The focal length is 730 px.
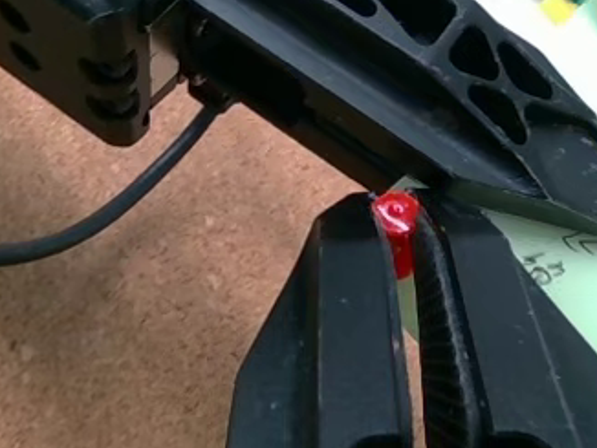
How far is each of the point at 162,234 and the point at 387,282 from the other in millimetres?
169

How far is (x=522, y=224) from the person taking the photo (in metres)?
0.108

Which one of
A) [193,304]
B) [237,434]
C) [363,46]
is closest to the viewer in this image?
[237,434]

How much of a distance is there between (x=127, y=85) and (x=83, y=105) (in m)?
0.012

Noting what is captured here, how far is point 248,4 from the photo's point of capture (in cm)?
10.1

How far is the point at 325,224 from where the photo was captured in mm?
85

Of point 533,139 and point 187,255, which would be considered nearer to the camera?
point 533,139

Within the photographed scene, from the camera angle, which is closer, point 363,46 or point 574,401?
point 574,401

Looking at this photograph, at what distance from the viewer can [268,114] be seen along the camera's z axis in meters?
0.117

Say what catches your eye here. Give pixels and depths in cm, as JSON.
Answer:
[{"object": "red pushpin", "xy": [394, 227], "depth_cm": 9.0}]

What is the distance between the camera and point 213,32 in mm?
109

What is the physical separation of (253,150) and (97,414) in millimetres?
127

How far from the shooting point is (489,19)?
0.104 m

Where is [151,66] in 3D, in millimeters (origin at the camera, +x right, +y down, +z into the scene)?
(-22, -23, 106)

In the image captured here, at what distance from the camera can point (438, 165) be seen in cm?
10.0

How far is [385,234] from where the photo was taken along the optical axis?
3.50 inches

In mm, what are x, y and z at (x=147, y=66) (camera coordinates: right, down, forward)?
(-22, -23, 105)

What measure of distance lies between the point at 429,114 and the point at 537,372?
0.047m
